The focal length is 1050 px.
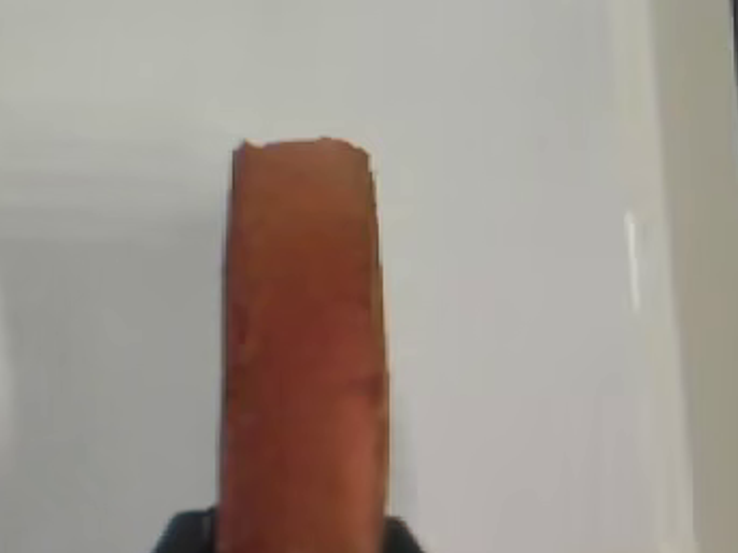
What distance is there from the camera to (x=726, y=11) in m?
0.310

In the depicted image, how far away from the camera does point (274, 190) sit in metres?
0.109

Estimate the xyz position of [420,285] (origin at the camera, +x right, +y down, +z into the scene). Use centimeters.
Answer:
(1.4, 0.2, 29.4)

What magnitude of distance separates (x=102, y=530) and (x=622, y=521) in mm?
154

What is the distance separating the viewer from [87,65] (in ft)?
0.850

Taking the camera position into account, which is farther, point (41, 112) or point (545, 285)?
point (545, 285)

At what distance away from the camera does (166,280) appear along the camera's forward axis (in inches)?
10.43

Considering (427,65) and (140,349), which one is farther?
(427,65)

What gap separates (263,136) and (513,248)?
80mm

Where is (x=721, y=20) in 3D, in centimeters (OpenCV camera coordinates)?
(9.9, -7.2, 31.1)

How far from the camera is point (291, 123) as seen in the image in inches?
11.02

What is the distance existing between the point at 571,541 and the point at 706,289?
0.275ft

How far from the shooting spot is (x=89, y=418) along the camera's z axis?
0.840 ft

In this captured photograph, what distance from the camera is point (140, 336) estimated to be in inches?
10.31

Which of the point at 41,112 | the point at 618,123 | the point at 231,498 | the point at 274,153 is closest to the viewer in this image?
the point at 231,498

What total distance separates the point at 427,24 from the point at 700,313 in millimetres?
117

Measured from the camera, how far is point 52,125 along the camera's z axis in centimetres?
25.5

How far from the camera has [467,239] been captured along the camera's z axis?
0.984 feet

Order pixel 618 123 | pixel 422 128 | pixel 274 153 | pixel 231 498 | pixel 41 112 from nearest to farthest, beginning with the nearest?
pixel 231 498
pixel 274 153
pixel 41 112
pixel 422 128
pixel 618 123

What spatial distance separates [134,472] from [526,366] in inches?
4.56

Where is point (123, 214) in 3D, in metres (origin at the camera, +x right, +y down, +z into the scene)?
(-0.062, -0.016, 0.261)

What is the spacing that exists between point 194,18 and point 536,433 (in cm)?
15.0

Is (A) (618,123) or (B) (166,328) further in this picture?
(A) (618,123)
